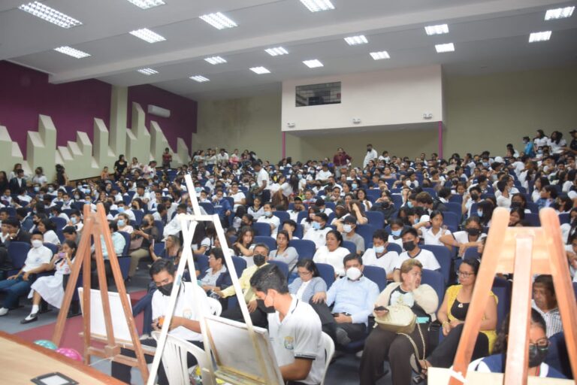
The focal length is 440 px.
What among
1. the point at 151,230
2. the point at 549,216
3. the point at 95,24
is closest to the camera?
the point at 549,216

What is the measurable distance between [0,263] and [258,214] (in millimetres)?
4192

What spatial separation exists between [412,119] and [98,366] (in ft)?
43.9

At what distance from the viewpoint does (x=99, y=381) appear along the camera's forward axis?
1590 mm

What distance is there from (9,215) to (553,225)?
31.0 feet

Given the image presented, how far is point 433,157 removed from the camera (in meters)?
13.9

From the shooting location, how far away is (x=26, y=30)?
997 cm

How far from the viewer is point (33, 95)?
551 inches

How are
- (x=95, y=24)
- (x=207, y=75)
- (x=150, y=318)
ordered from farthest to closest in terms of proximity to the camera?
(x=207, y=75), (x=95, y=24), (x=150, y=318)

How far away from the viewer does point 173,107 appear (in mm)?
19516

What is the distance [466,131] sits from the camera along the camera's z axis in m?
16.5

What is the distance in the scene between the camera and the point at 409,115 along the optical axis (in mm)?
15203

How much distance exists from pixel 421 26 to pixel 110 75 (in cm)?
1032

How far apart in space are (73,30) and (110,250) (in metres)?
9.32

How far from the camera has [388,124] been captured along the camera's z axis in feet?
51.0

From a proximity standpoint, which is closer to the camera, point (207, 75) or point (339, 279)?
point (339, 279)

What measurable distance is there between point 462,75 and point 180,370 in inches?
650

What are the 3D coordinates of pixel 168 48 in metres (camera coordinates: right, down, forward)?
(-3.31, -3.97, 12.23)

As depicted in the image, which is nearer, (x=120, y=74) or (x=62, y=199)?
(x=62, y=199)

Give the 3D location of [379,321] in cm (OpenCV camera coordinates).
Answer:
(64, 92, 315)

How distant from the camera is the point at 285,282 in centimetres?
261

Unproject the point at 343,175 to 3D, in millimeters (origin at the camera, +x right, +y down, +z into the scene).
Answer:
(1410, -432, 11312)

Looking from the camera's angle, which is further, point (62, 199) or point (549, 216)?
point (62, 199)
